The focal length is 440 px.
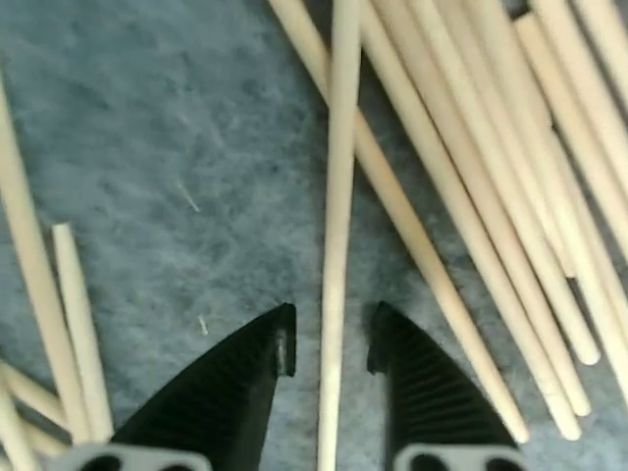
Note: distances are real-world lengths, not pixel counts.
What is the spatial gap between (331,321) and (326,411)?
0.107 ft

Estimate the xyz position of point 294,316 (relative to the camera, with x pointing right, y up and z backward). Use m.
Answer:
(-0.008, -0.021, -0.117)

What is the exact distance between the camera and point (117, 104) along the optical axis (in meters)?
0.101

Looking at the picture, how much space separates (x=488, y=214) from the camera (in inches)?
4.19

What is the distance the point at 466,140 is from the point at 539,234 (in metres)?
0.030

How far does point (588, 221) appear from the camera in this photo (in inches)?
4.22

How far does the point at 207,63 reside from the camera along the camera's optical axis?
97 mm

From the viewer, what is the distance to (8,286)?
119 millimetres

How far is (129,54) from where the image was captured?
9.7 centimetres

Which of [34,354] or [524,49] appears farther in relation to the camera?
[34,354]

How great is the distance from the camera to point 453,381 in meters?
0.094

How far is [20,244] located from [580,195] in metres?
0.139

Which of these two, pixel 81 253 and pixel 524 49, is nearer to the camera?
pixel 524 49

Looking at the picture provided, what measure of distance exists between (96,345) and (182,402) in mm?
53

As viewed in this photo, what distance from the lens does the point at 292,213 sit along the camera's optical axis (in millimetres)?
110

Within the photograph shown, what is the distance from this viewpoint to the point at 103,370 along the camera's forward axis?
5.07 inches

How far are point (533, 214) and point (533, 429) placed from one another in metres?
0.071

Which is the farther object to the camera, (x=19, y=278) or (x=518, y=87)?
(x=19, y=278)

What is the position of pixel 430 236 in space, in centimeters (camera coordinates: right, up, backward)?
(2.7, 0.0, -11.2)

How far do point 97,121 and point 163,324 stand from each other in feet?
0.181

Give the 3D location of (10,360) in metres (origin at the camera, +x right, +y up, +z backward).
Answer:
(-0.091, -0.036, -0.128)
